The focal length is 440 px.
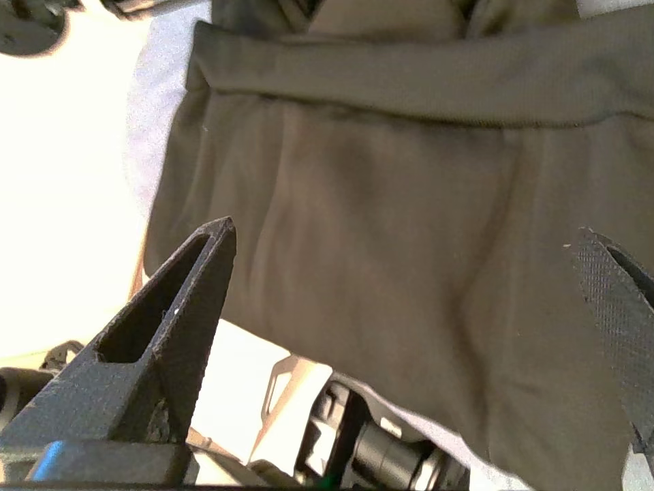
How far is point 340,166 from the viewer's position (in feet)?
1.00

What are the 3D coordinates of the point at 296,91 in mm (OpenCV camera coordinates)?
(-21, -113, 326)

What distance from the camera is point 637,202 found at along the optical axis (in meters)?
0.19

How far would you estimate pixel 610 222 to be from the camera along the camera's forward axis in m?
0.20

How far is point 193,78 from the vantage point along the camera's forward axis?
404mm

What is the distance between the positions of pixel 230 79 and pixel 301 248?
0.16m

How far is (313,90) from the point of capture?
315mm

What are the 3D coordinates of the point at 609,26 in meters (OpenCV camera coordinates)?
(0.138, -0.107, 0.202)

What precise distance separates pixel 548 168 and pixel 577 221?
0.03 m

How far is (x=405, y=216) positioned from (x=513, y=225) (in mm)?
65

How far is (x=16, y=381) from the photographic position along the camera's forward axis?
565 millimetres

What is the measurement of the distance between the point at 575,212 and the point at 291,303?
0.665 ft

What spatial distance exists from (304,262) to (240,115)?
0.14m

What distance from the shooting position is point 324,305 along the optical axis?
311 mm

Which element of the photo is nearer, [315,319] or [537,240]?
[537,240]

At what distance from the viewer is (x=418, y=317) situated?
10.48 inches

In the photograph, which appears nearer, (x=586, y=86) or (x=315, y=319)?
(x=586, y=86)

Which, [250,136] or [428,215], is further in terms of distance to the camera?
[250,136]

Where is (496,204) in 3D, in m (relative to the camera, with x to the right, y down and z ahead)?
(0.099, -0.024, 0.247)

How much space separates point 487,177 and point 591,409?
5.30 inches

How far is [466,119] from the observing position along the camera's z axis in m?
0.25
